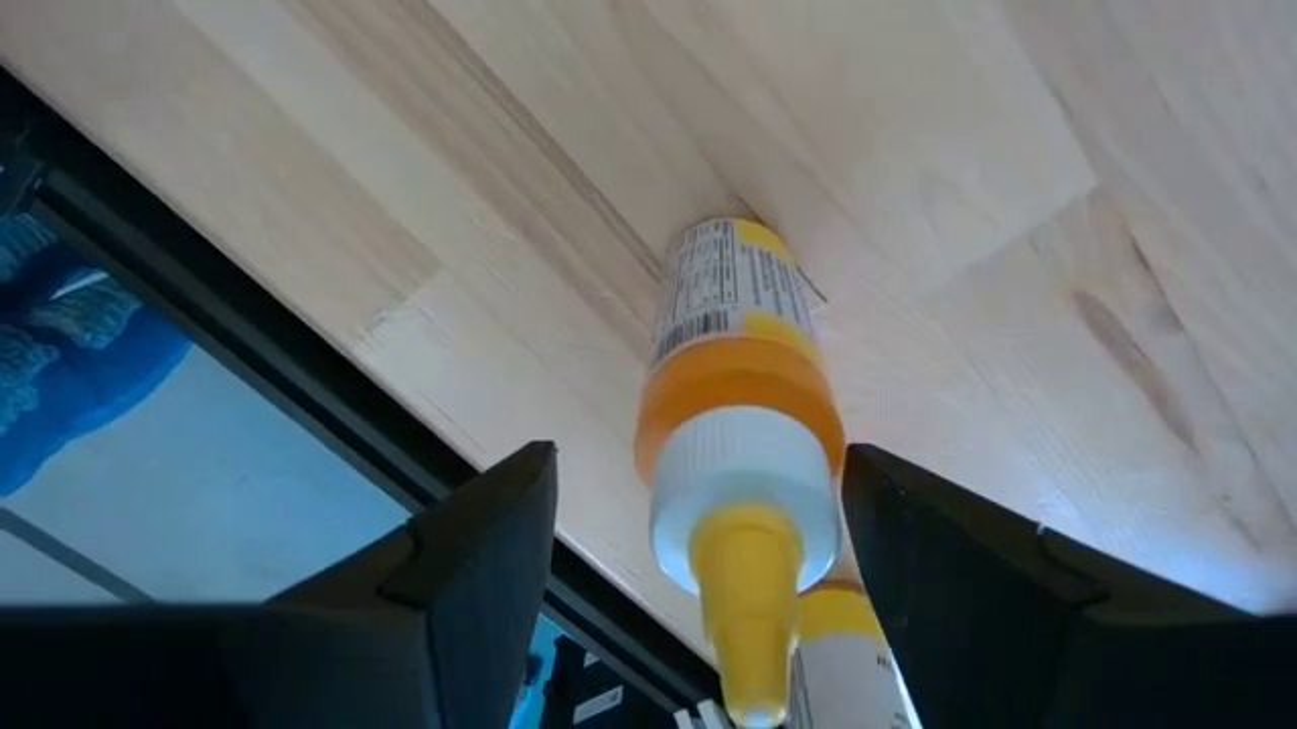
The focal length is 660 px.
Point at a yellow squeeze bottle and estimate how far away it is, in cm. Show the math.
Pixel: (740, 385)
Edge pixels: (651, 491), (843, 453)
Size in pixels = √((843 - 651)² + (491 - 453)²) = 196 px
Real size ≈ 3.0 cm
Depth = focal length · real size / size in pixels = 660 · 3.0 / 196 = 10.1 cm
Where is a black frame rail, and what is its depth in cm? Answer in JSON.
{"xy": [242, 347], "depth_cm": 19.7}
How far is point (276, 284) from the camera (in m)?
0.19
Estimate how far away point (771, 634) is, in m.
0.07
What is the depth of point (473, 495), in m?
0.08
